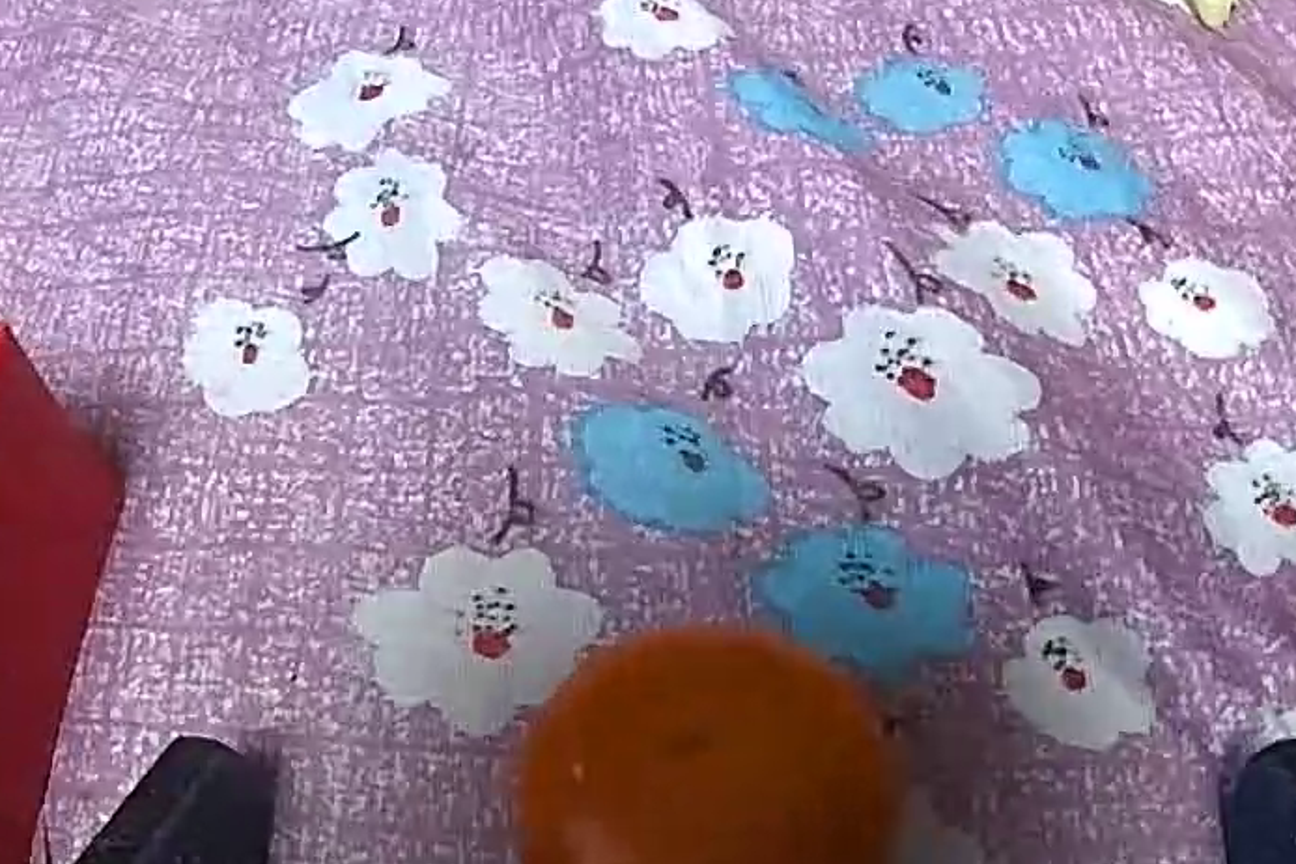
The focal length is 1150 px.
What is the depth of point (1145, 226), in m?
0.154
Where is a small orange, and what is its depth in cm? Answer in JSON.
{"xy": [706, 792], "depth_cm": 8.8}
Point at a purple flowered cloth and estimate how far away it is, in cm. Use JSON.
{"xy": [561, 185], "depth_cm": 15.9}
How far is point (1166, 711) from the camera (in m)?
0.115
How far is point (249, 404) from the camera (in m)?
0.139
